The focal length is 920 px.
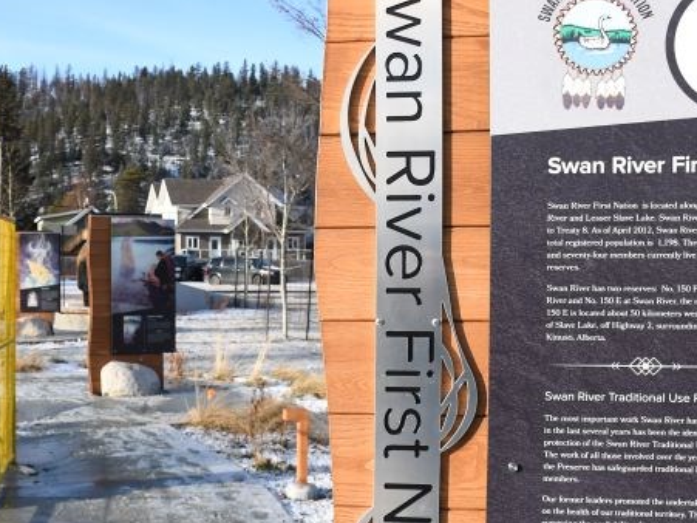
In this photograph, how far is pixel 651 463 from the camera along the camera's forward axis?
2.19m

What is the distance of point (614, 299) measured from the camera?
220 cm

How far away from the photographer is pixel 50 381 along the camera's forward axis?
543 inches

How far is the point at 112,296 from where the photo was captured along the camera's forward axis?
42.4 ft

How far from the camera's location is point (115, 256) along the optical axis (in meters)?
12.7

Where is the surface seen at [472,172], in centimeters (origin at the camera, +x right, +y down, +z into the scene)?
(28, -20, 223)

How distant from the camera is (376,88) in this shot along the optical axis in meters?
2.23

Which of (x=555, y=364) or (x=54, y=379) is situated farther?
(x=54, y=379)

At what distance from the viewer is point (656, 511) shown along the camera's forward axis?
2.20m

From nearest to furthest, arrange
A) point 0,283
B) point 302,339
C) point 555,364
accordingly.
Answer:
point 555,364
point 0,283
point 302,339

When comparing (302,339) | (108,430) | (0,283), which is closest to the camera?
(0,283)

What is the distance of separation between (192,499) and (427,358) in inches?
215

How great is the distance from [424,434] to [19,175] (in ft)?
163

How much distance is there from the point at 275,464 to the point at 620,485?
6.65m

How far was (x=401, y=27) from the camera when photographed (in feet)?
7.36

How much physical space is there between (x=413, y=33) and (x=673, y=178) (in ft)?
2.19

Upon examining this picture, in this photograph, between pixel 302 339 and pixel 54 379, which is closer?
pixel 54 379

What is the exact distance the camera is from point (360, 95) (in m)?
2.24

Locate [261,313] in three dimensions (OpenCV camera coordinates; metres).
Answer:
(-2.66, 1.59, 28.15)

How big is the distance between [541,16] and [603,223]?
497 millimetres

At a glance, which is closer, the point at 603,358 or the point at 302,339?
the point at 603,358

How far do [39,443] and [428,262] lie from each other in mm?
7964

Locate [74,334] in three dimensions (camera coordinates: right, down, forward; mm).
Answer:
(-6562, 1757, 21473)
